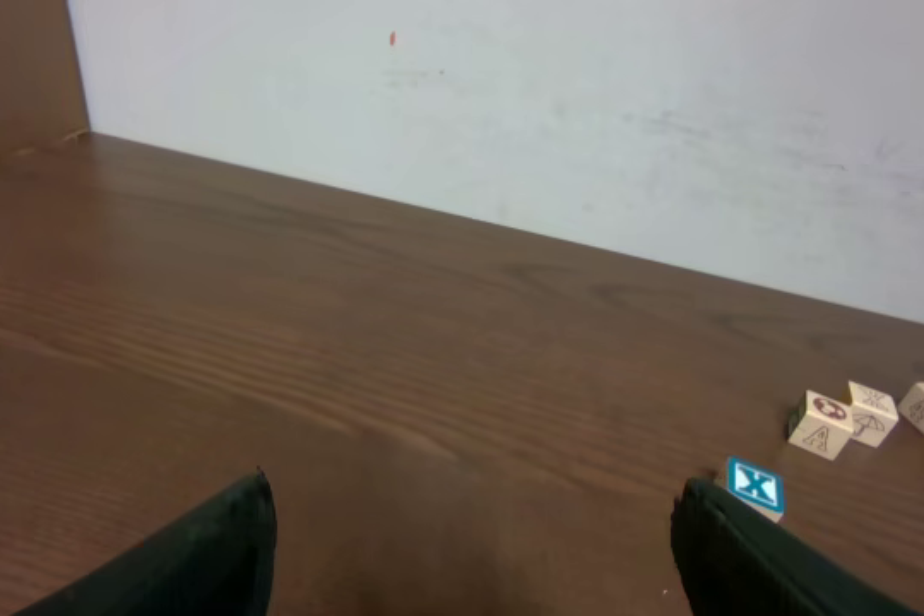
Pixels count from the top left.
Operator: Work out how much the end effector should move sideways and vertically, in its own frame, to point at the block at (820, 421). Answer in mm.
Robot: 230 mm to the right; 158 mm down
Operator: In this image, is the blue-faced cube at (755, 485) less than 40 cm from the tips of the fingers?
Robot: yes
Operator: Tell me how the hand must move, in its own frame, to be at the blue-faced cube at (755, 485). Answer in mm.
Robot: 153 mm to the right; 147 mm down; 158 mm forward
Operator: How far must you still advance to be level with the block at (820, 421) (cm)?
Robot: approximately 22.7 cm
